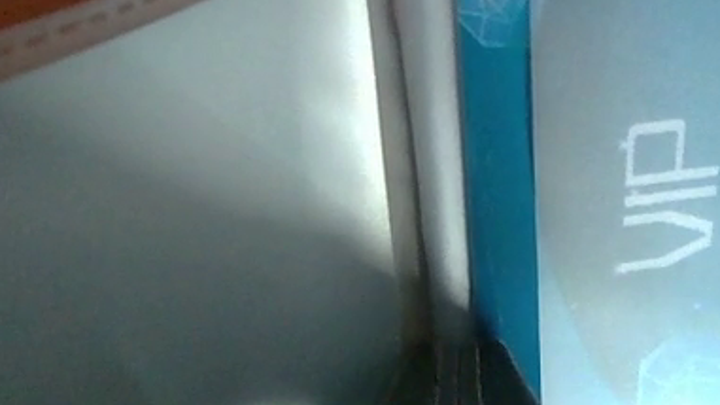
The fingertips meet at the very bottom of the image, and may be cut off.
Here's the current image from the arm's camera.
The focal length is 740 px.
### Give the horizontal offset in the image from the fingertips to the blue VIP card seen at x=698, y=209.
3 cm right, roughly.

